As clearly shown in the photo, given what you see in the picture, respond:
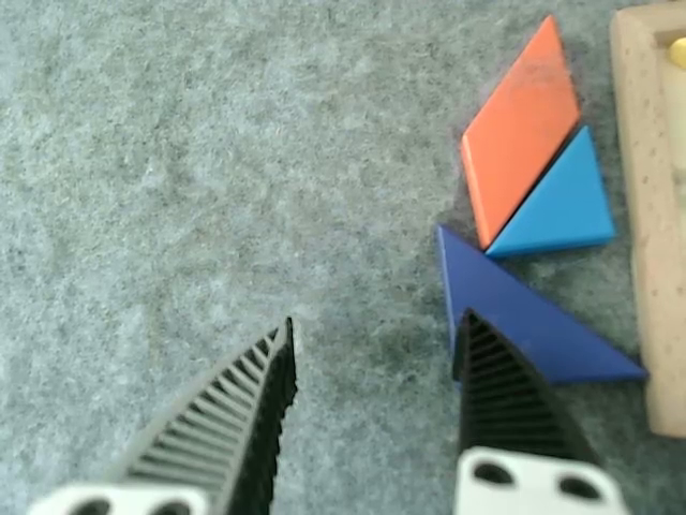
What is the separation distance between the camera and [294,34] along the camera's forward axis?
181 millimetres

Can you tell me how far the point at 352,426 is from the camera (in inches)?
5.74

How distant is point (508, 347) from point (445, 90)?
0.092 metres

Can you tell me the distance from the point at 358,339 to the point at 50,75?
176 mm

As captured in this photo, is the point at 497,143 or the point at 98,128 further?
the point at 98,128

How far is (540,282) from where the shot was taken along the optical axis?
0.141 meters

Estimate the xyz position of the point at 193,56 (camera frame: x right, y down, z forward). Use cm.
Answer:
(-5.8, -8.0, 19.1)

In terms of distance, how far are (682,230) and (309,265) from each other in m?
0.106

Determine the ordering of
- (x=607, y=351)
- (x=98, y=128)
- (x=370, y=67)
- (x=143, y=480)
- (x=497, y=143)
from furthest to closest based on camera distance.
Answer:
(x=98, y=128), (x=370, y=67), (x=497, y=143), (x=607, y=351), (x=143, y=480)

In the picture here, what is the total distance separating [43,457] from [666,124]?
22.5 cm

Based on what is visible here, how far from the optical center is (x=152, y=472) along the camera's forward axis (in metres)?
0.078

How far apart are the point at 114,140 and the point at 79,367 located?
0.088 metres

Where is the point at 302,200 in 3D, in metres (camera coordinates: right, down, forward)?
(-0.013, -0.021, 0.165)

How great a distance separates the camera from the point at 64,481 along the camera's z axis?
0.165 m

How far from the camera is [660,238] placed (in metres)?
0.128

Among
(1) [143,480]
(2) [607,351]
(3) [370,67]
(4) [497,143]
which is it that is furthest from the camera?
(3) [370,67]

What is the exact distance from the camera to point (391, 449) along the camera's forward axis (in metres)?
0.142

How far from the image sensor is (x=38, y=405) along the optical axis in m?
0.174

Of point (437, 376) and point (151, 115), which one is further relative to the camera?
point (151, 115)

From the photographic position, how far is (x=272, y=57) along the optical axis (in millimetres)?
181

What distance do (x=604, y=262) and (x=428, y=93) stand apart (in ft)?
0.251

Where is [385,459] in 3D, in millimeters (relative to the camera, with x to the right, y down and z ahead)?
(13, 58, 142)

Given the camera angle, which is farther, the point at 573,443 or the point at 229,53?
the point at 229,53
